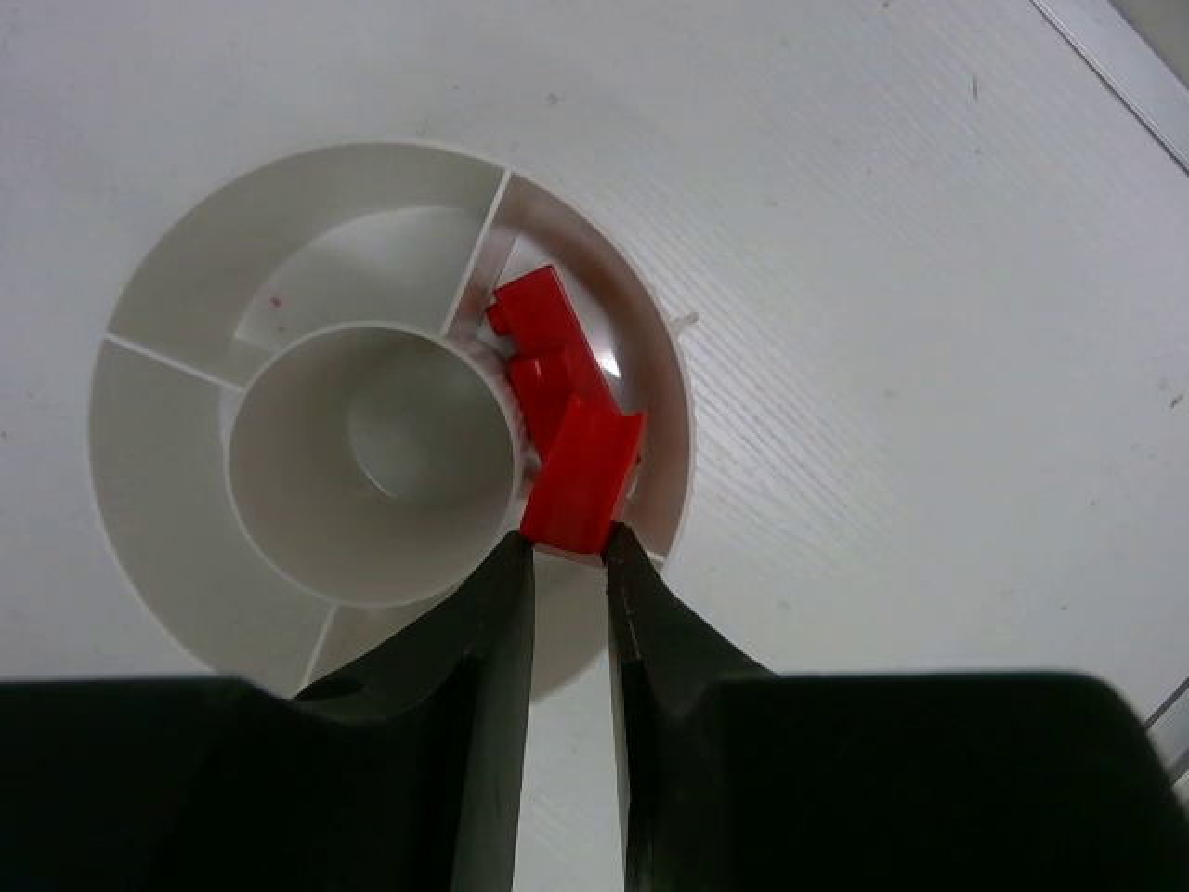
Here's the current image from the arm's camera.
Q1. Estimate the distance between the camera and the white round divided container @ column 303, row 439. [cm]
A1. It's about 19.6 cm away.

